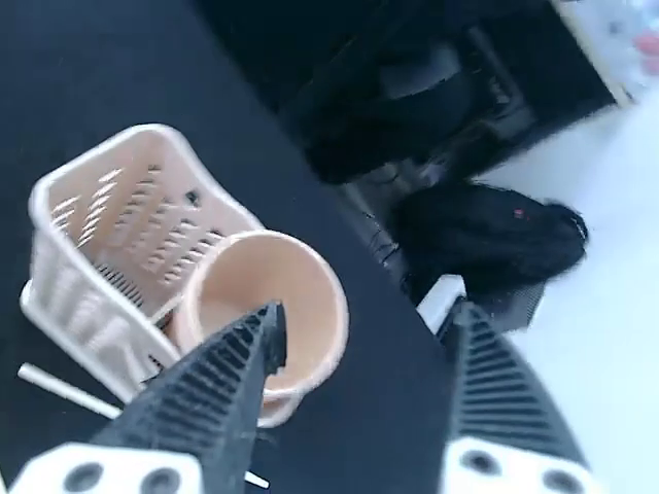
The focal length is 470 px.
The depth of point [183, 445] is 82 mm.
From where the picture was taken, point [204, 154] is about 412 mm away.
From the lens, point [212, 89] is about 438 mm away.
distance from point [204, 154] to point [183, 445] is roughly 357 mm
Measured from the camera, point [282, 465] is 366 mm away.
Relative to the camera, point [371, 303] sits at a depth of 457 mm.
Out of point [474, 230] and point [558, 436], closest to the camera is point [558, 436].
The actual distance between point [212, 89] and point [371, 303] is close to 253 mm.
